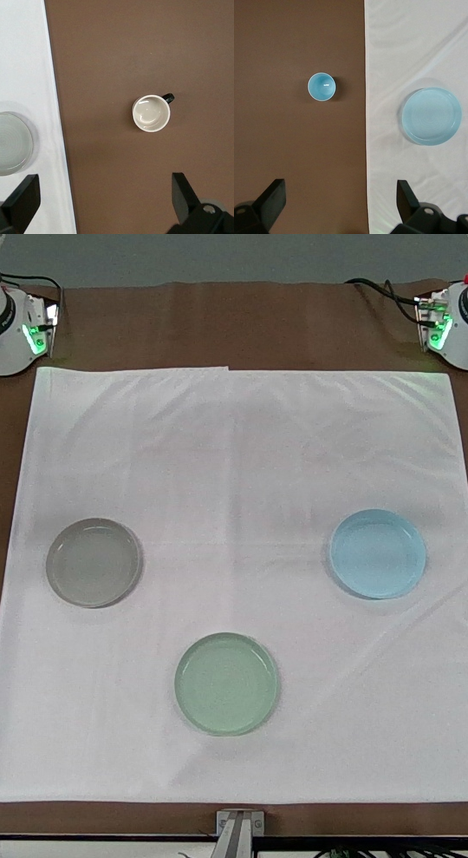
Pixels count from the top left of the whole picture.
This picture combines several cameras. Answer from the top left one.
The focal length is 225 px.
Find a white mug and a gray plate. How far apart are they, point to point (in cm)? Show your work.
White mug: pixel (152, 113), depth ≈ 65.0 cm
Gray plate: pixel (1, 143), depth ≈ 63.8 cm
Difference in the image plane ≈ 44.1 cm
Depth difference = 65.0 - 63.8 = 1.2 cm
Total distance = √(difference in the image plane² + depth difference²) = √(44.1² + 1.2²) = 44.1 cm
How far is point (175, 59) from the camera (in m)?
0.646
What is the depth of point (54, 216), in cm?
65.3
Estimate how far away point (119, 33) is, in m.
0.639
